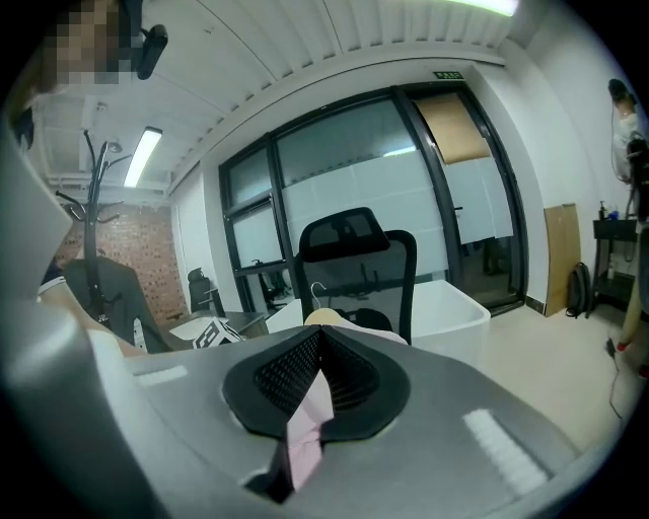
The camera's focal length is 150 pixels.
How much farther point 442,233 is than point 363,275 from the camera: 65 centimeters.
How much farther point 250,236 is than point 352,275 from the camera: 130 centimeters.
How much farther point 296,196 is than point 365,169 from the camera: 27 centimeters.
As far as I can tell, point 316,196 is 157 centimeters from the camera.
